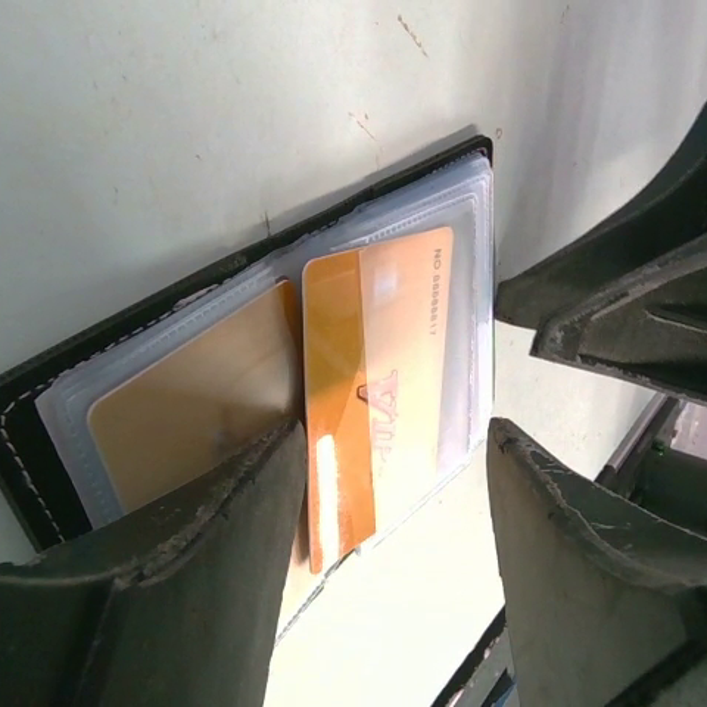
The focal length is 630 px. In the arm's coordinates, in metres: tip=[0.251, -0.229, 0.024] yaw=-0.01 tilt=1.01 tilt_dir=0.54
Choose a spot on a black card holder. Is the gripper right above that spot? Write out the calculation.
Black card holder: at (6, 430)
Going straight down, the gripper lands at: (343, 415)
Offset right in the picture: about -0.071 m
Offset up in the picture: about 0.028 m (as if seen from straight overhead; perspective puts the point's pixel below the landing spot)
Picture right, in the arm's axes = (cos(yaw), sin(yaw)) = (cos(-0.01), sin(-0.01)) = (1.000, -0.010)
Picture up, in the arm's axes = (-sin(yaw), cos(yaw)) = (0.010, 1.000)
Move = offset right * picture right + offset up * picture up = -0.071 * (1.000, -0.010) + 0.028 * (0.010, 1.000) = (-0.071, 0.029) m
New position = tip + move = (0.251, -0.229) + (-0.071, 0.029) = (0.180, -0.200) m
Length of the move = sqrt((-0.071)^2 + 0.029^2) = 0.077 m
Lined up (within 0.02 m)? 0.077 >= 0.02, so no
